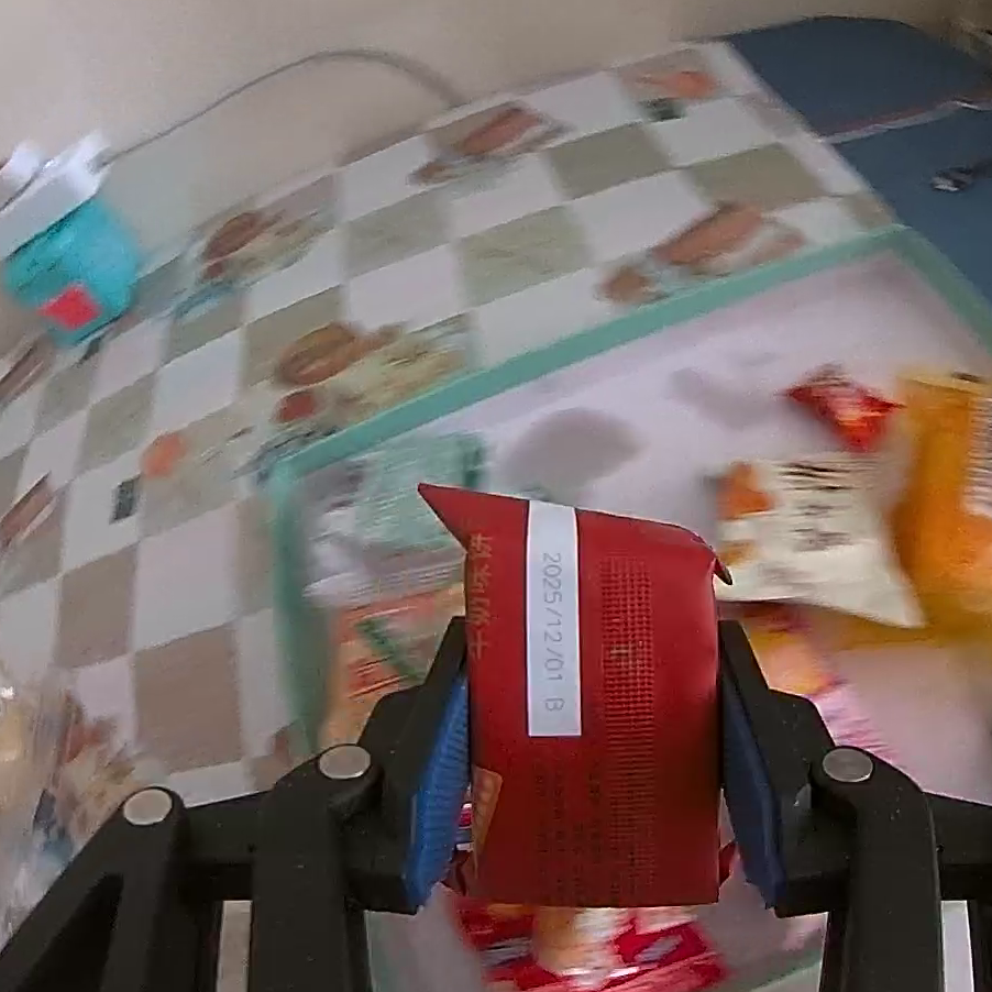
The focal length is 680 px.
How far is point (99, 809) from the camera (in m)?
0.216
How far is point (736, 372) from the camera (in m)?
0.276
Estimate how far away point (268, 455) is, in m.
0.301
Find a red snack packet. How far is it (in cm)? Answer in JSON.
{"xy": [590, 613], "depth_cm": 10.4}
